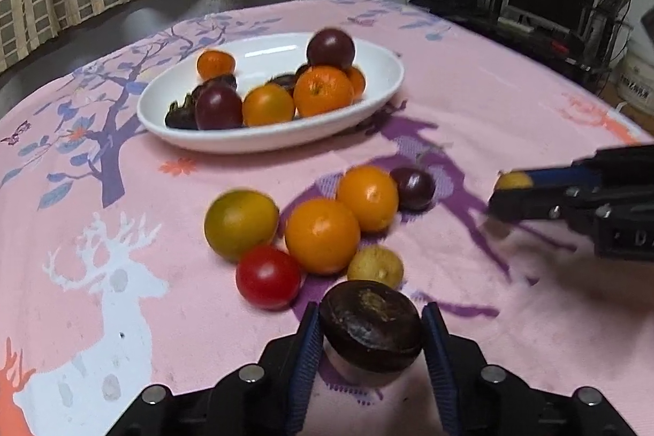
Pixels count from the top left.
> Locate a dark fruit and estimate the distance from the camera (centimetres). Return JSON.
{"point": [372, 326], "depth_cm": 10.4}
